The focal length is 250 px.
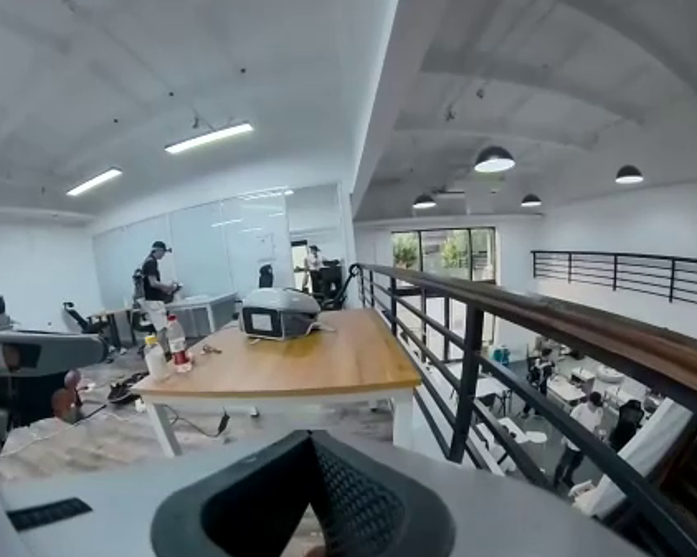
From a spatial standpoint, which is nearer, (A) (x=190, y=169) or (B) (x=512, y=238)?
(A) (x=190, y=169)

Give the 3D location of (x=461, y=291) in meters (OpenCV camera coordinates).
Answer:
(0.394, 0.040, 0.847)

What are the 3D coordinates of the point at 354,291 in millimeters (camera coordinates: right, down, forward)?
(104, 228, 4377)

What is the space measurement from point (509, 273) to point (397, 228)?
11.499ft

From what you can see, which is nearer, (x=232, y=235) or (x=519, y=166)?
(x=232, y=235)

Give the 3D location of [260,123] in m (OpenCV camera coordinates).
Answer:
(-1.325, -2.499, 3.536)

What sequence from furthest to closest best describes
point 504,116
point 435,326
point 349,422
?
point 504,116 → point 349,422 → point 435,326

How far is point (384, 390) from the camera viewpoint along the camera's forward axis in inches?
26.92

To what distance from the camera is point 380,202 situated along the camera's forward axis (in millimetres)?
6308

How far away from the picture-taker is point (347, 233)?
13.049 feet

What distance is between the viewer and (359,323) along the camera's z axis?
1.306 meters

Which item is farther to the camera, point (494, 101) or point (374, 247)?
point (374, 247)

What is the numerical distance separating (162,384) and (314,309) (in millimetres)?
775

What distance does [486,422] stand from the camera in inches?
26.41

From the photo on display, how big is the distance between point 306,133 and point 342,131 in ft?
1.867

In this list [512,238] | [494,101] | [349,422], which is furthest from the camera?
[512,238]

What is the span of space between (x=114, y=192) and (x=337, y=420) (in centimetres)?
579.3

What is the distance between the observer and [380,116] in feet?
5.716

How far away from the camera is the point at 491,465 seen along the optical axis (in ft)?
3.149

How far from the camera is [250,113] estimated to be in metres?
3.265

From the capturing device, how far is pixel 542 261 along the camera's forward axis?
6.321 m

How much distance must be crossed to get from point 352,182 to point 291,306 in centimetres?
295.6

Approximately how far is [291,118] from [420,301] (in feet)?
18.132
